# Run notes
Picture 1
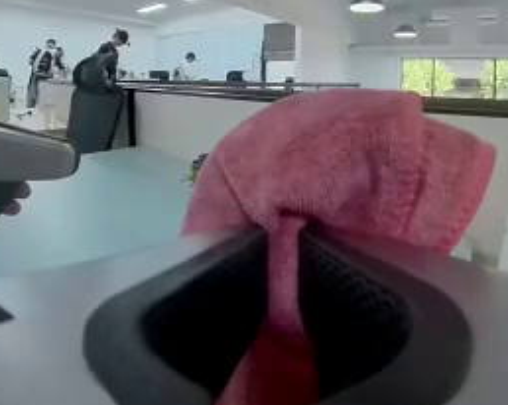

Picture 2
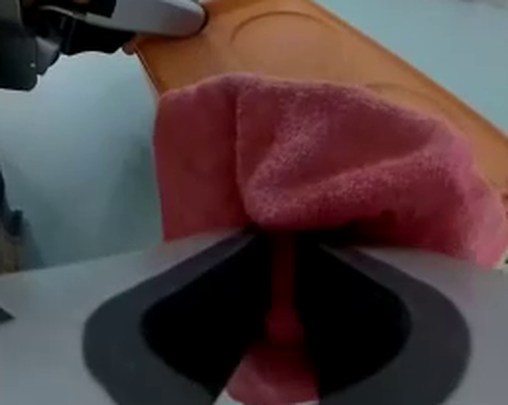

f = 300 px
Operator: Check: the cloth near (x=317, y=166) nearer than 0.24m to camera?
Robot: Yes
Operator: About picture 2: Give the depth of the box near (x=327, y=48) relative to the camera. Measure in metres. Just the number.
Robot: 0.17
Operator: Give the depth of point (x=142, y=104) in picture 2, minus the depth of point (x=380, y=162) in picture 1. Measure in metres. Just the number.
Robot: 0.16
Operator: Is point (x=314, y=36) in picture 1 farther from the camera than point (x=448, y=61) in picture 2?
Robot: Yes
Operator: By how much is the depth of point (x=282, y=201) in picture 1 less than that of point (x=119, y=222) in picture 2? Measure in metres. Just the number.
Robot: 0.11
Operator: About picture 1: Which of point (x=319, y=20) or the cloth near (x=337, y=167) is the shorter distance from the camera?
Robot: cloth near (x=337, y=167)
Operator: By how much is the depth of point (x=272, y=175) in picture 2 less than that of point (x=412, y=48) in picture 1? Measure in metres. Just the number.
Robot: 4.95
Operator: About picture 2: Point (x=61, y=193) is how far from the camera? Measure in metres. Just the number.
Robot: 0.23
